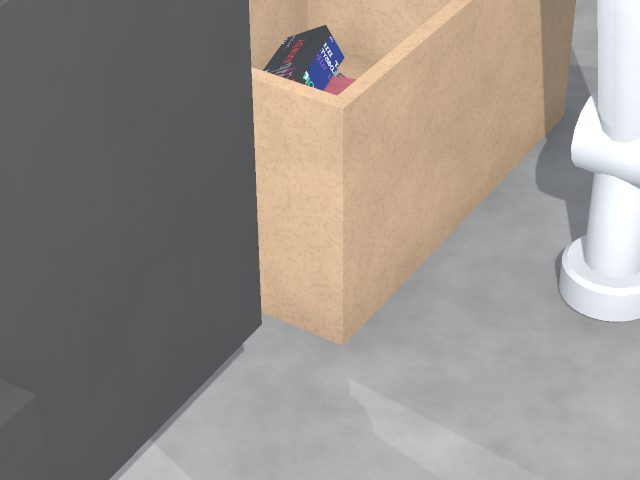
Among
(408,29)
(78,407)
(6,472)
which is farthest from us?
(408,29)

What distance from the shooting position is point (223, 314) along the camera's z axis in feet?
3.124

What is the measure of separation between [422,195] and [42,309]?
518 millimetres

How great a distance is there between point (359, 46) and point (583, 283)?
1.458 ft

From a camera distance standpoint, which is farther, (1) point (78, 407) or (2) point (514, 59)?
(2) point (514, 59)

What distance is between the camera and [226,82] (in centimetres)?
86.7

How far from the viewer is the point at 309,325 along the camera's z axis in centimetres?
121.1

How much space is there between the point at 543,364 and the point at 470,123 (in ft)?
0.724

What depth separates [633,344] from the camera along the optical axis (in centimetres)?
120.0

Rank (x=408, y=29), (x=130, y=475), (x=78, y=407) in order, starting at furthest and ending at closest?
(x=408, y=29) → (x=130, y=475) → (x=78, y=407)

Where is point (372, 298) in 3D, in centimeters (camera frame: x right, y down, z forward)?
(4.2, 4.7, 122.1)

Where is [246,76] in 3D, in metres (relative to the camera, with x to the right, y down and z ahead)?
(-0.043, -0.095, 0.884)

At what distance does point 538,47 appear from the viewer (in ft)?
4.435

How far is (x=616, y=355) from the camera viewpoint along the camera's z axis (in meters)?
1.190

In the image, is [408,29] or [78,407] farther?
[408,29]

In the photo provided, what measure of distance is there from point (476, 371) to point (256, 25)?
0.477m

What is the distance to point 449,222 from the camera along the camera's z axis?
1.308 metres

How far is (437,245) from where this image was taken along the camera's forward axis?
4.271ft

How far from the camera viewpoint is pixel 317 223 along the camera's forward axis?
114.5 centimetres

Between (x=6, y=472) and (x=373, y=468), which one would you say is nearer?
(x=6, y=472)

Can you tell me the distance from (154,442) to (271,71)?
43.2cm

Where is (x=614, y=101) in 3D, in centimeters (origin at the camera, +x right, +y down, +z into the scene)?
(21.4, -10.1, 110.6)

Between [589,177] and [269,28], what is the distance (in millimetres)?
356
